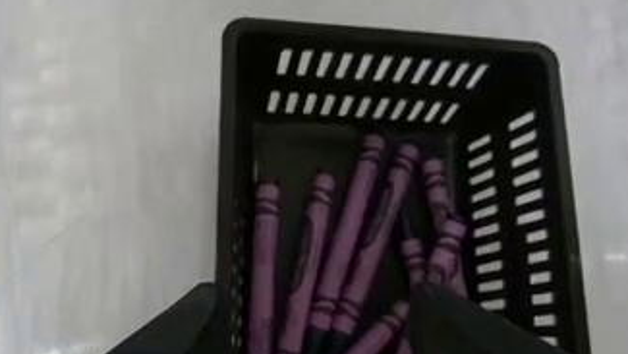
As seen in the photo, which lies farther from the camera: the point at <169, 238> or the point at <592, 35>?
Between the point at <169, 238> and the point at <592, 35>, the object deeper in the scene is the point at <592, 35>.
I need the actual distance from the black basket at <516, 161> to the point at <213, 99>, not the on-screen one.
A string stretched from the black basket at <516, 161> to the point at <213, 99> would measure 4.5 in.
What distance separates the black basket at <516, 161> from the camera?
The black basket at <516, 161> appears at a camera distance of 8.9 in.
